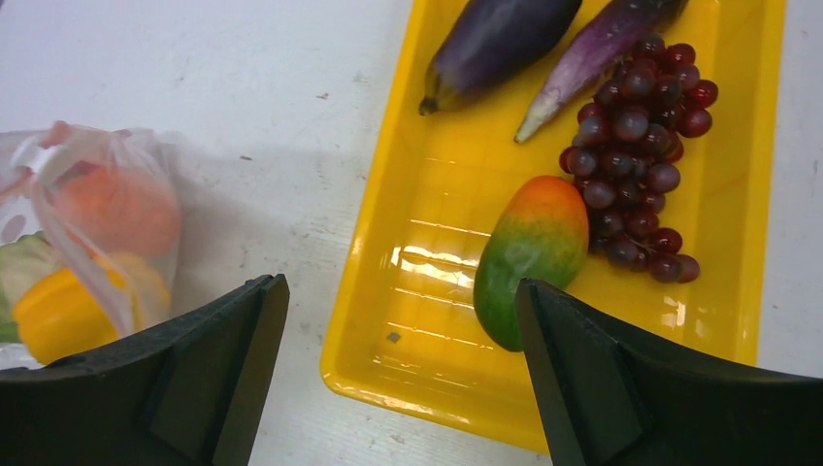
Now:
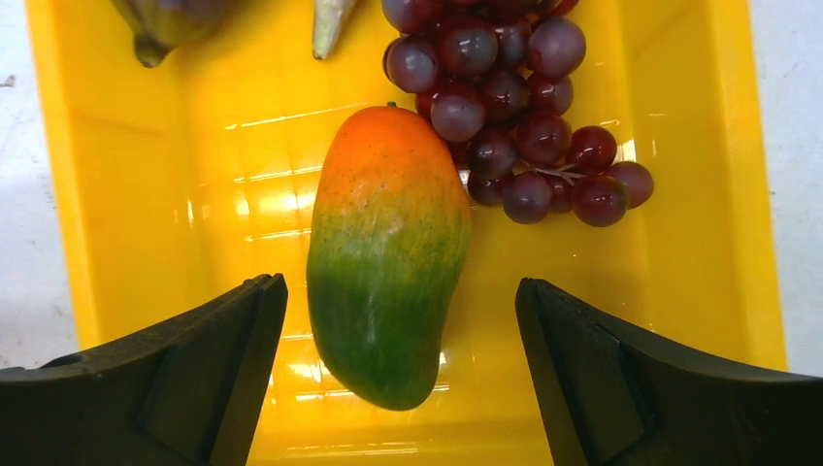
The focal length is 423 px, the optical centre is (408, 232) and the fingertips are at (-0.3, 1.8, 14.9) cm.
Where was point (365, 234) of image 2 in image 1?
[534, 236]
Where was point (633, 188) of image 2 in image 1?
[686, 270]
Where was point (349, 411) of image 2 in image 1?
[462, 351]
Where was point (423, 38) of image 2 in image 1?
[593, 150]
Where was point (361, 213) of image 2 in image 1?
[535, 224]
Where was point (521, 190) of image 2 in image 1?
[622, 246]
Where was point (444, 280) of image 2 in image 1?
[566, 277]
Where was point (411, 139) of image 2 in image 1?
[571, 197]
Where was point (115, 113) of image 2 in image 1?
[405, 132]
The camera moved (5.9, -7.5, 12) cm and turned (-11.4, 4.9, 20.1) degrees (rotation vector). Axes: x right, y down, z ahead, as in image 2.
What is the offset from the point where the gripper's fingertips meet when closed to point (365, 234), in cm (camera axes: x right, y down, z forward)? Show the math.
Match in image 1: (534, 236)
Lens distortion: small
Without the rotation = (534, 236) rotated by (11.4, -4.9, -20.1) degrees = (478, 115)
Shift in y = 115 − 234 = -119 px
Pixels from centre = 115 − 232 = -117 px
Depth = (focal length × move down − pixels from centre × move ahead) ÷ shift = (423 × (-7.5) − (-117) × 12) ÷ (-119) = (-3172.5 − (-1404)) ÷ (-119) = -1768.5 ÷ (-119) = 14.9 cm
Right of the camera = (x − centre x) × depth ÷ focal length = (365 − 408) × 14.9 ÷ 423 = -1.5 cm
Down from the camera = (y − centre y) × depth ÷ focal length = (234 − 232) × 14.9 ÷ 423 = 0.1 cm
From the fingertips = (right, down, depth) − fingertips = (-1.5, 0.1, 14.9) − (-0.3, 1.8, 14.9) = (-1.2, -1.7, 0.0) cm
If I closed now, would that point be between the fingertips? maybe
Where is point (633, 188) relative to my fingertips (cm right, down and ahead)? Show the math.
Match in image 1: (686, 270)
Lens distortion: small
Without the rotation = (686, 270) rotated by (11.4, -4.9, -20.1) degrees = (625, 98)
Shift in y = 98 − 188 = -90 px
Pixels from centre = 98 − 232 = -134 px
Depth = (focal length × move down − pixels from centre × move ahead) ÷ shift = (423 × (-7.5) − (-134) × 12) ÷ (-90) = (-3172.5 − (-1608)) ÷ (-90) = -1564.5 ÷ (-90) = 17.4 cm
Right of the camera = (x − centre x) × depth ÷ focal length = (633 − 408) × 17.4 ÷ 423 = 9.3 cm
Down from the camera = (y − centre y) × depth ÷ focal length = (188 − 232) × 17.4 ÷ 423 = -1.8 cm
From the fingertips = (right, down, depth) − fingertips = (9.3, -1.8, 17.4) − (-0.3, 1.8, 14.9) = (9.6, -3.6, 2.5) cm
If I closed now, would that point be between the fingertips? no
